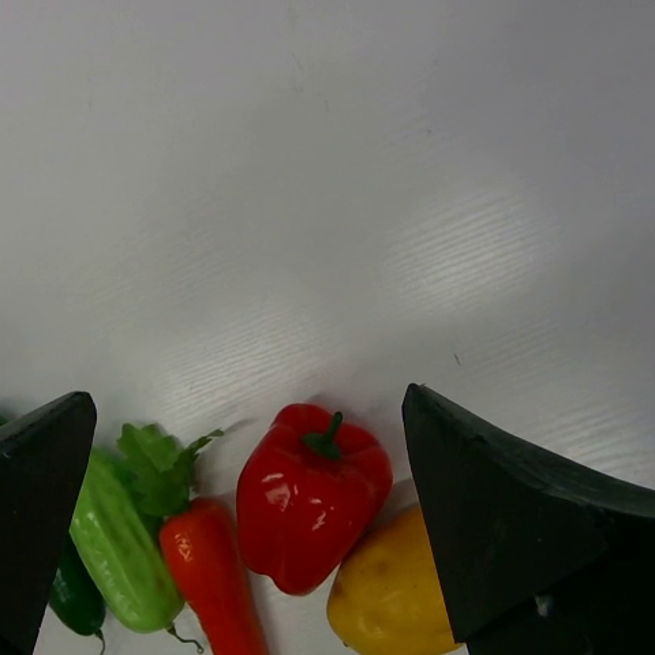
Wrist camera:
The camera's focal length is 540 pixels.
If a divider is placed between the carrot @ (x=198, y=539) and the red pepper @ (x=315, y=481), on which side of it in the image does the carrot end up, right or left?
left
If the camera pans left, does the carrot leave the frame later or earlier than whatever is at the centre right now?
later
